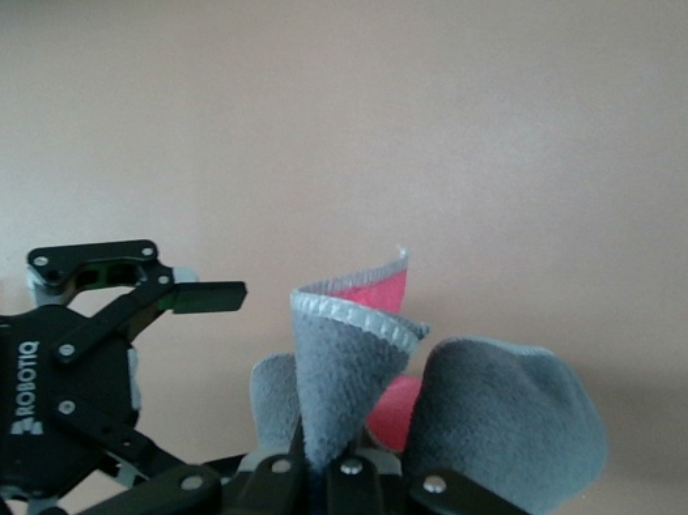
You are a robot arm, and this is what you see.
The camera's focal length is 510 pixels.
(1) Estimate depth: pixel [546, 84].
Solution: approx. 16.3 in
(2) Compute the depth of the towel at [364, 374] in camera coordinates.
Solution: approx. 5.3 in
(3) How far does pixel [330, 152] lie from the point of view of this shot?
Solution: approx. 19.7 in
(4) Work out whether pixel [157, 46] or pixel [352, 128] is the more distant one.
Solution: pixel [157, 46]
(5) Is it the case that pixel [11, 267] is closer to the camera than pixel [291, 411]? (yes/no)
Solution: no
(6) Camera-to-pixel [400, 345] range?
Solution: approx. 5.3 in
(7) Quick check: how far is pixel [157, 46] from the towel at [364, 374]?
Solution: approx. 23.0 in
